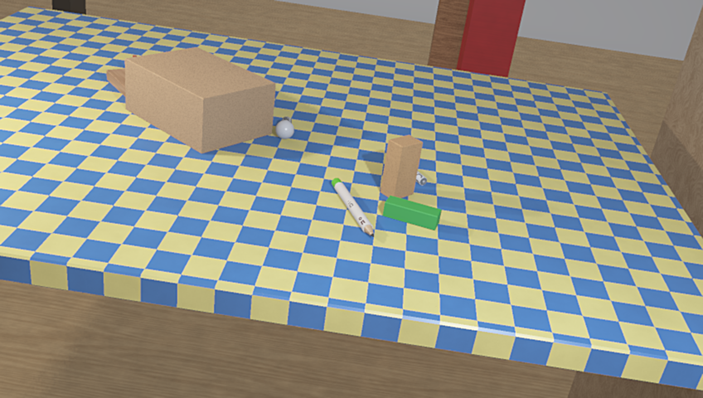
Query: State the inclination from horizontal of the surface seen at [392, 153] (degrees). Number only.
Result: 90
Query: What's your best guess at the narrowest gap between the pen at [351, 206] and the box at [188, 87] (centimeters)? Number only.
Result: 14.5
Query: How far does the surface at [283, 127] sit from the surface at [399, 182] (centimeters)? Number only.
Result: 18.8
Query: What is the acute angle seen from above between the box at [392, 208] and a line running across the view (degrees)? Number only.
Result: 20
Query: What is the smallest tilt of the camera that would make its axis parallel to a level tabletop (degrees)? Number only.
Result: 28
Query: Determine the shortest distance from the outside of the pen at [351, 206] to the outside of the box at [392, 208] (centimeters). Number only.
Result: 2.4
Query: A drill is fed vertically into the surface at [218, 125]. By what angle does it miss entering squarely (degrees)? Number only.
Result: 90
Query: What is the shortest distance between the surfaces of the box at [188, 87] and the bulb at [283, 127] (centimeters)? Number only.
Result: 0.6
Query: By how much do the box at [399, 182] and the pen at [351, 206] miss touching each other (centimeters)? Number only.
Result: 4.1
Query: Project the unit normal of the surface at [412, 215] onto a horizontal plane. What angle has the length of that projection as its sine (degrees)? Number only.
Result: 90
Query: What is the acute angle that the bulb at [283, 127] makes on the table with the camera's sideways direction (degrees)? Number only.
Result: 90
